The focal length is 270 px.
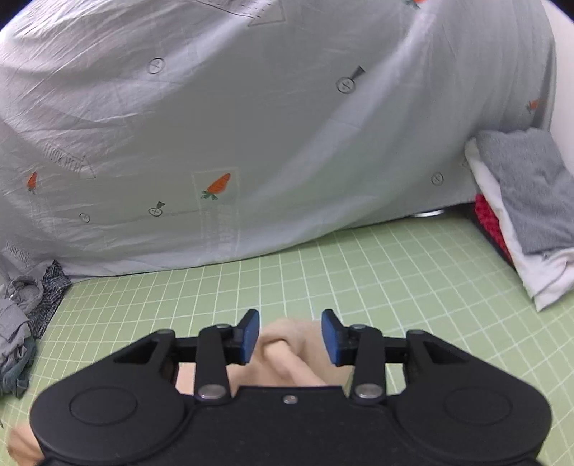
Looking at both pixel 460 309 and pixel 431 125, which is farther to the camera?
pixel 431 125

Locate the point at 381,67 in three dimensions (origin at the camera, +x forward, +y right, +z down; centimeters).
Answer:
(32.7, 13.6, -28.0)

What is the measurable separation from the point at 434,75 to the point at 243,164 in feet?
1.20

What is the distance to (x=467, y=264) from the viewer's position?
408 millimetres

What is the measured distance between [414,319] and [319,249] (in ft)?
0.77

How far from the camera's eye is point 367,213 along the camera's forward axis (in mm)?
506

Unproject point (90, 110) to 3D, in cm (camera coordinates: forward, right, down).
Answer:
(31.0, -34.8, -23.7)

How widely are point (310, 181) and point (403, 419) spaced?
1.423 ft

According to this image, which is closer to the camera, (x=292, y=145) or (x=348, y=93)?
(x=348, y=93)

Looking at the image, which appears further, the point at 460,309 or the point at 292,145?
the point at 292,145

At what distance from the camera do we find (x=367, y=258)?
47.0 cm

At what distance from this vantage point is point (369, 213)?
0.52 m

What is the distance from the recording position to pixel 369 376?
63mm

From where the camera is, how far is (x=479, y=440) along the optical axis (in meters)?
0.03

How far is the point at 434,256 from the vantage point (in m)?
0.44

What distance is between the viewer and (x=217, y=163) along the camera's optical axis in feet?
1.38

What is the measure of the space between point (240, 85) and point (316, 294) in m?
0.34
